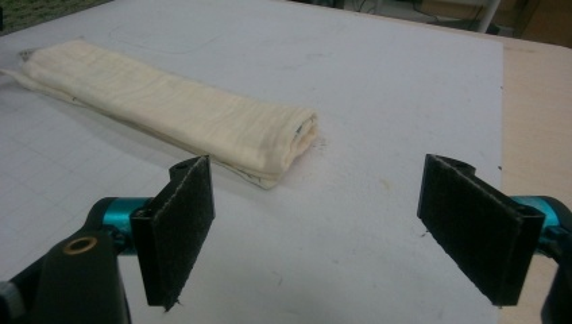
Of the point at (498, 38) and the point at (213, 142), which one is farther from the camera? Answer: the point at (498, 38)
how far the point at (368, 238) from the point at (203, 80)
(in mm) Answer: roughly 228 millimeters
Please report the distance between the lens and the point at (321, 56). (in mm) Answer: roughly 339 millimeters
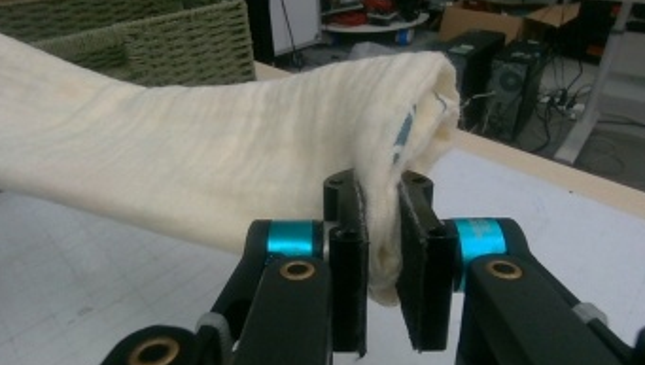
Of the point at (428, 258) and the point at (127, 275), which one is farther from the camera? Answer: the point at (127, 275)
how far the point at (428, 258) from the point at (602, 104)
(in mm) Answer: roughly 2351 millimeters
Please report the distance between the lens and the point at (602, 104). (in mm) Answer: roughly 1964 millimeters
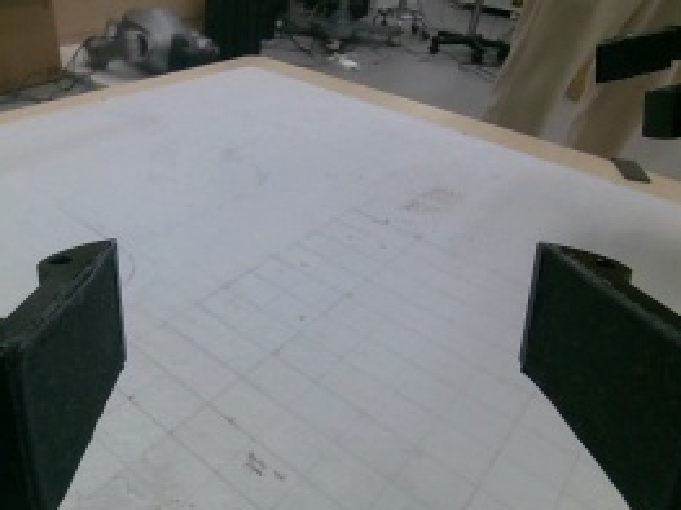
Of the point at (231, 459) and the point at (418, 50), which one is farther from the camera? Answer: the point at (418, 50)
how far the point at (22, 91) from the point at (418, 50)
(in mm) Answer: roughly 2371 millimeters
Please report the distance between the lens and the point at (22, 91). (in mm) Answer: roughly 2150 millimeters
